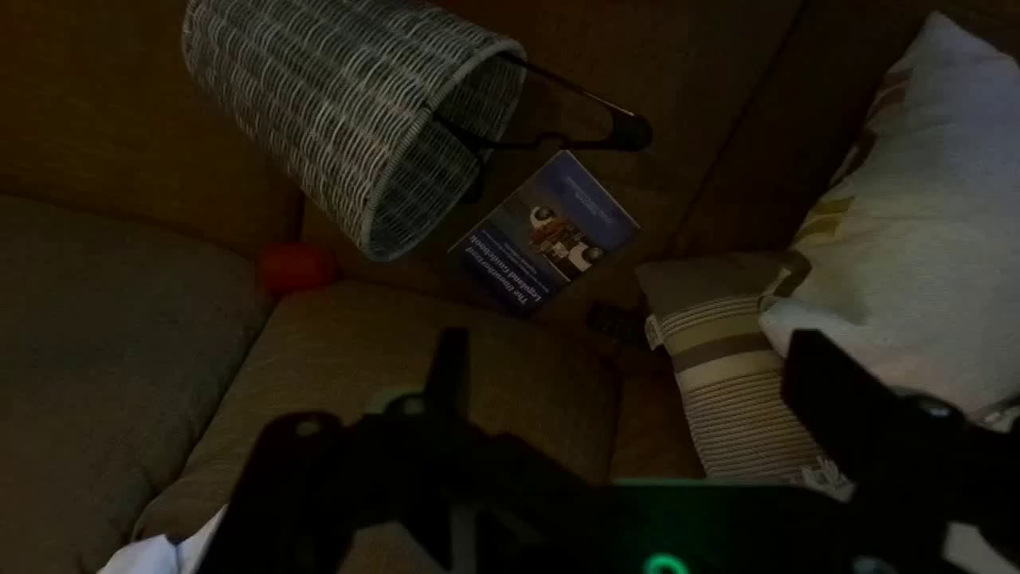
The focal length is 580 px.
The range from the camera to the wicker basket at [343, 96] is 55 cm.
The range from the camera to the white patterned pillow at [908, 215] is 55 cm.
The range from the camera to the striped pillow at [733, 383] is 71 cm.
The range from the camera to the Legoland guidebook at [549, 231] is 83 cm.
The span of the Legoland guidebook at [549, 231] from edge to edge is 16 cm.
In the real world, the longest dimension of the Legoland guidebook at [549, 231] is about 23 cm.
